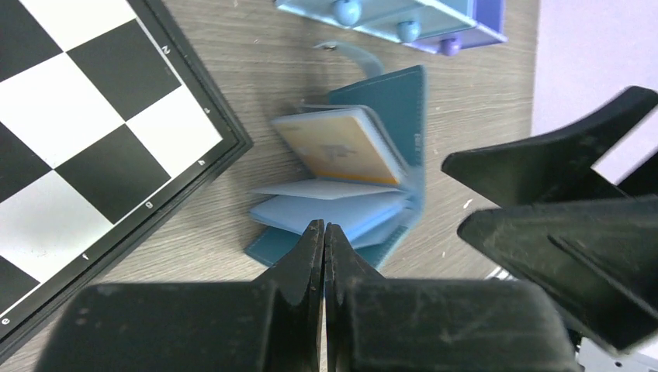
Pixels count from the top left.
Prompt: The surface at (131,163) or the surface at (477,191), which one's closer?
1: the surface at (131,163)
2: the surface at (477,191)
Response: 1

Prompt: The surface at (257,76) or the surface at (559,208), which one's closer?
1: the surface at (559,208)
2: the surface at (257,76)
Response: 1

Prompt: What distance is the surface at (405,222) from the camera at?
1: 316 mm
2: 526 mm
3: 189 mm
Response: 3

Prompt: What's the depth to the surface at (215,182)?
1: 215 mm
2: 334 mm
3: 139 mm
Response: 1

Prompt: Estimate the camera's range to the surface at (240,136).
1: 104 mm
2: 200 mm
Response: 2

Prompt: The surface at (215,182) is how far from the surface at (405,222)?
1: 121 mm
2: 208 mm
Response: 1

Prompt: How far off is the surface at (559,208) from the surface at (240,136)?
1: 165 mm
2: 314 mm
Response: 1

